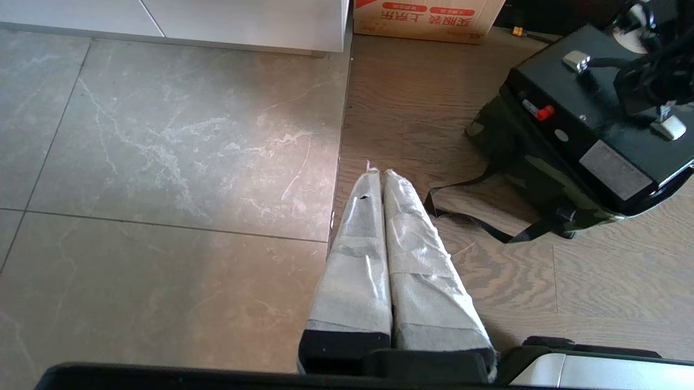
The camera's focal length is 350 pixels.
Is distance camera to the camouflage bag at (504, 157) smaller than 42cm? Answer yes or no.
No.
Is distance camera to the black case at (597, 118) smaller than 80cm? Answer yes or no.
Yes.
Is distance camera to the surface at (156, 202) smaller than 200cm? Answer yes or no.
Yes.
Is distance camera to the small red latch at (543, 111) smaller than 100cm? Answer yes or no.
Yes.
